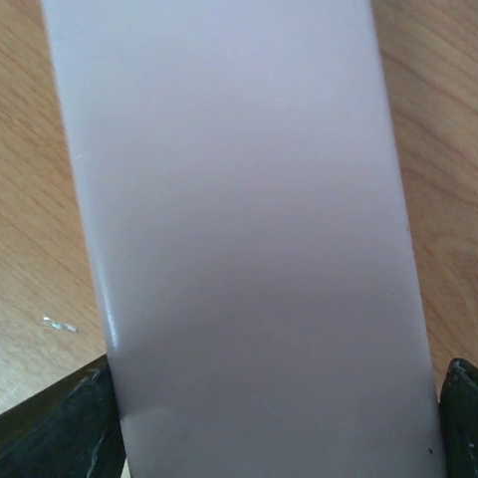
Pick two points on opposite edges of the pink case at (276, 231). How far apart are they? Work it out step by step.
True size ≈ 6.8 cm
Endpoints: (92, 263), (405, 210)
Size in pixels = √((405 - 92)² + (263 - 210)²) = 317 px
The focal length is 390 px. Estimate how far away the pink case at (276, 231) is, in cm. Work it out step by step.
Distance from the camera = focal length · true size / size in pixels = 390 · 6.8 / 317 = 8.4 cm
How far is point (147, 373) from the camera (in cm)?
8.0
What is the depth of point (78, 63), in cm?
8.1
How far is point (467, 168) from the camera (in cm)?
11.6
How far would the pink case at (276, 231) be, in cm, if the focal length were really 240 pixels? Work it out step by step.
Distance from the camera = focal length · true size / size in pixels = 240 · 6.8 / 317 = 5.1 cm
